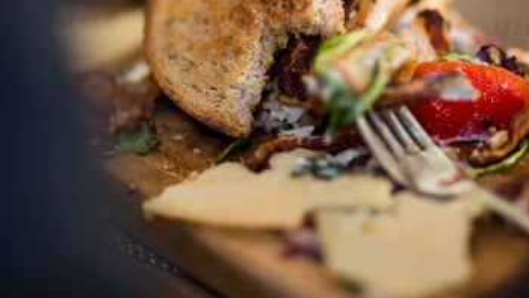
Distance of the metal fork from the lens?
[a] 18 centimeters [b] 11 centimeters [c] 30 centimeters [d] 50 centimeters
d
